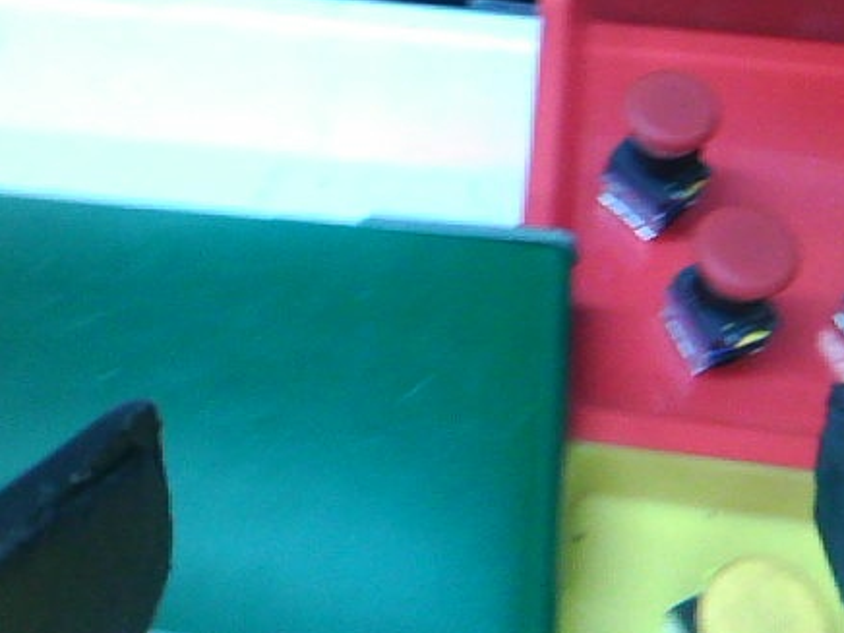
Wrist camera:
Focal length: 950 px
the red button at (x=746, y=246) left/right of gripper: Right
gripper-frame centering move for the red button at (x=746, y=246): Right by 88 mm, down by 63 mm
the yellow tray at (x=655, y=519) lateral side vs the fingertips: Right
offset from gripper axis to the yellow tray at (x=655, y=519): Right by 60 mm, down by 171 mm
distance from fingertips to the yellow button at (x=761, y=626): 202 mm
